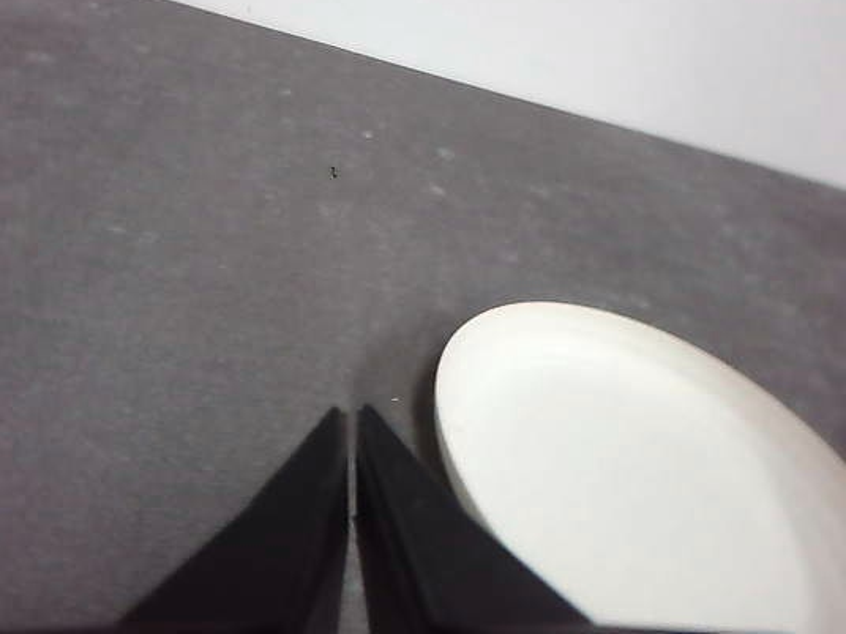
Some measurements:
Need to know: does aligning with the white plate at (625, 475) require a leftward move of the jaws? no
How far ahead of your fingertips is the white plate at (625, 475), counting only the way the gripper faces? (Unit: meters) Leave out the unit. 0.156
